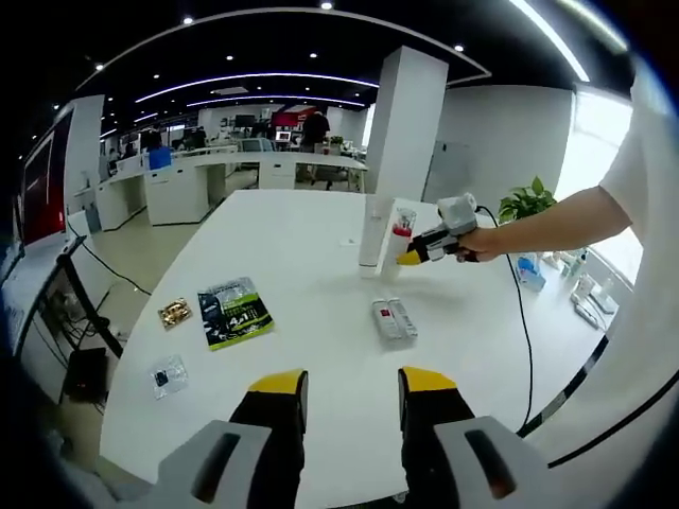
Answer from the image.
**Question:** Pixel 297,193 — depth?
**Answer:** 101.2 centimeters.

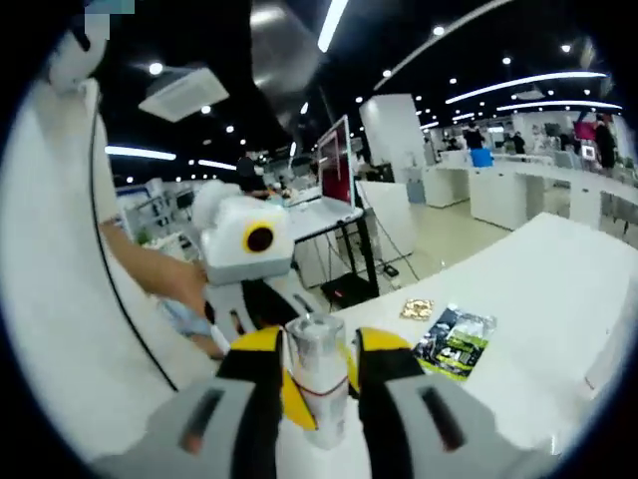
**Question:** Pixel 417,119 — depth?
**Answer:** 380.3 centimeters.

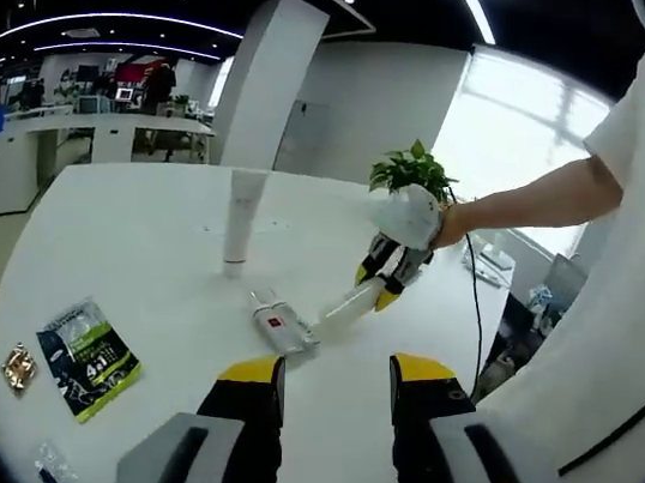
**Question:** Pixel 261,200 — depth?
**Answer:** 79.8 centimeters.

